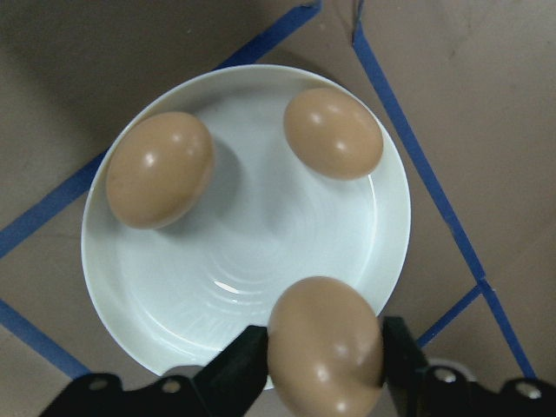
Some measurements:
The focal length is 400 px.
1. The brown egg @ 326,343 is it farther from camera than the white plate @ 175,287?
No.
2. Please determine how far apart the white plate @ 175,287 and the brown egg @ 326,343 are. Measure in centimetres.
12.1
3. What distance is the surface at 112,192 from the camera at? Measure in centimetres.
18.4
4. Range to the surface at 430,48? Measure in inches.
9.7
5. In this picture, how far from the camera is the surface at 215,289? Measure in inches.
9.2
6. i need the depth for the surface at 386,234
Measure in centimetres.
25.8
